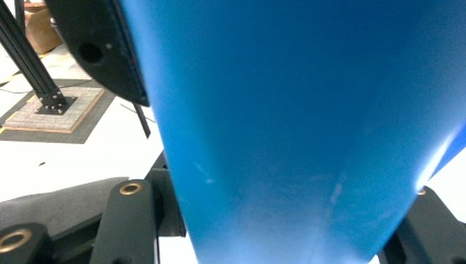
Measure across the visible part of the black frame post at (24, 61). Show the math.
Actual size ≈ 10.6 cm
Opposite edges: (18, 65), (35, 54)
Size in the image = √((35 - 18)² + (65 - 54)²) = 20 px
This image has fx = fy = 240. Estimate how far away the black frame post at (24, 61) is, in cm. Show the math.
Depth = focal length · actual size / size in the image = 240 · 10.6 / 20 = 127.2 cm
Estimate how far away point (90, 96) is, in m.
1.58
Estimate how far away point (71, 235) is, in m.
0.07
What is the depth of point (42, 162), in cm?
120.7
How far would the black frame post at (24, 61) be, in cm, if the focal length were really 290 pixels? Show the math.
Depth = focal length · actual size / size in the image = 290 · 10.6 / 20 = 153.7 cm
